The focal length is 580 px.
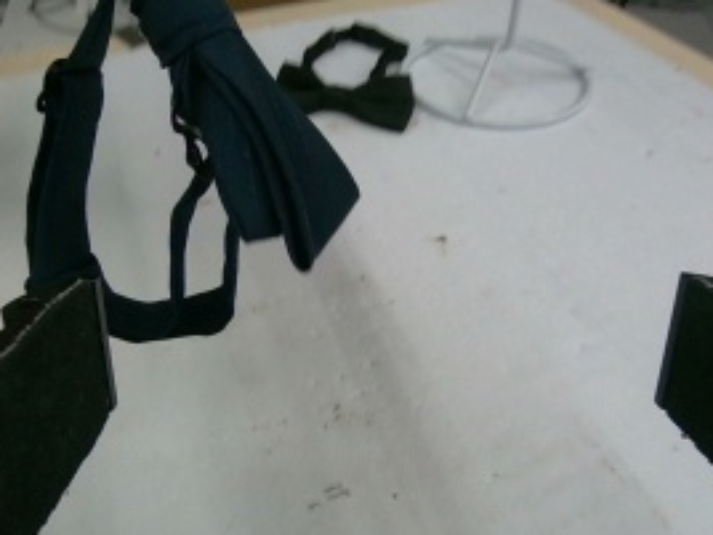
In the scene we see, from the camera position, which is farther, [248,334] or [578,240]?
[578,240]

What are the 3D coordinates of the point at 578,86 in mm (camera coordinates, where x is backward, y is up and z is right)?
(-421, 128, 157)

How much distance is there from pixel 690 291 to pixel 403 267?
204 mm

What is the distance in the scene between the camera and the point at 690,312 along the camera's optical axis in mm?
89

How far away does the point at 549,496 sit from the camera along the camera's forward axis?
20.9cm

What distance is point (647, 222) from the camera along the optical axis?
0.32 meters

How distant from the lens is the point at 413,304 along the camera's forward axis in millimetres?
274

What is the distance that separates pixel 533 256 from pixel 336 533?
0.551 feet

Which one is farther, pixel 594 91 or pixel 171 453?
pixel 594 91

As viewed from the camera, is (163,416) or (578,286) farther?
(578,286)

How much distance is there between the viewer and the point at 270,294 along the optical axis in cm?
27.9

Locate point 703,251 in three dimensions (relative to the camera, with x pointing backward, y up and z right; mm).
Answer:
(-299, 8, 173)

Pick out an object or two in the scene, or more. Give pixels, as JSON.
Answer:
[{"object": "navy tie", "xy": [272, 155]}]

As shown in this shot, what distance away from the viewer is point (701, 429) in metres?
0.09

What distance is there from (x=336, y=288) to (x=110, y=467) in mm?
126

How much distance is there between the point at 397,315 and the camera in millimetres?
270

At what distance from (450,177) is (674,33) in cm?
213.2

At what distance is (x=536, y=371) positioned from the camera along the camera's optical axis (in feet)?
0.81
